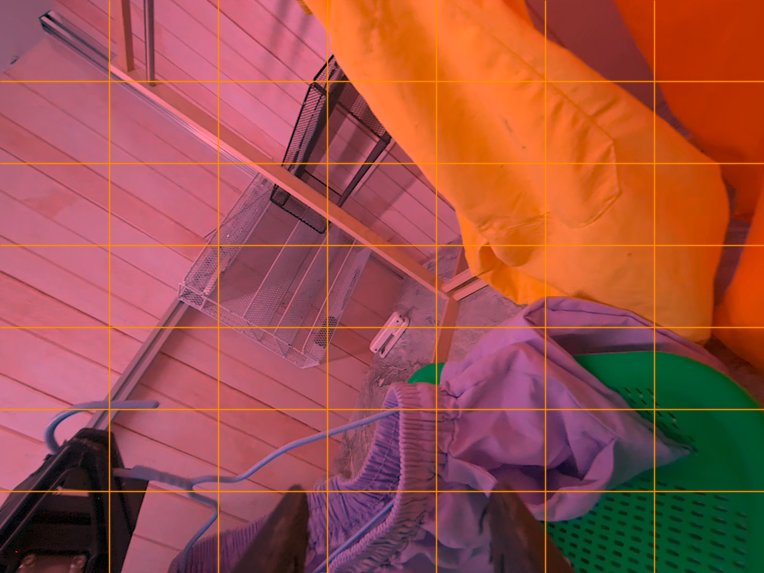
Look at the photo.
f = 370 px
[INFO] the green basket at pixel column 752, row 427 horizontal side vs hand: Right.
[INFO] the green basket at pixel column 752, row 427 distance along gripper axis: 6.7 centimeters.
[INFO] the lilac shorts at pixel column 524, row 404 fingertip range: 17.9 centimeters.
